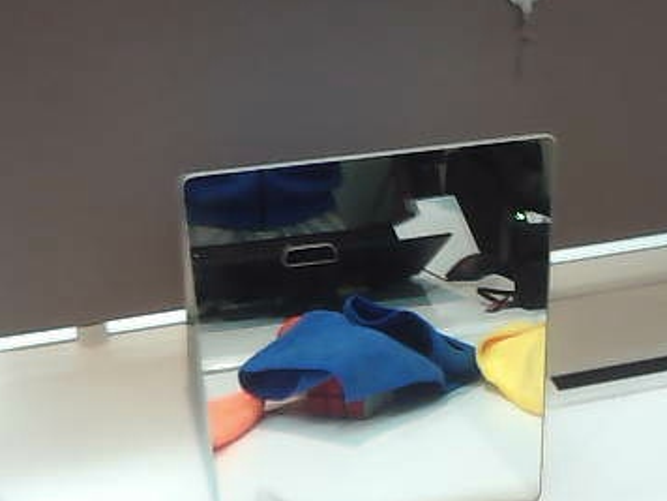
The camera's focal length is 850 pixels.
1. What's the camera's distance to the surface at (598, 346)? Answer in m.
0.639 m, roughly.
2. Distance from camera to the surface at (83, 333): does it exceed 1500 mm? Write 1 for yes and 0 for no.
0
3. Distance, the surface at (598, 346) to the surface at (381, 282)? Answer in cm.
About 26.1 cm apart.
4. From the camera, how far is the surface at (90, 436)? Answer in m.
0.564 m.
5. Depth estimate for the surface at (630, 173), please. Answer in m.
Depth: 0.676 m.
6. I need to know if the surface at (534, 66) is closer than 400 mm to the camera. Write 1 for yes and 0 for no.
0
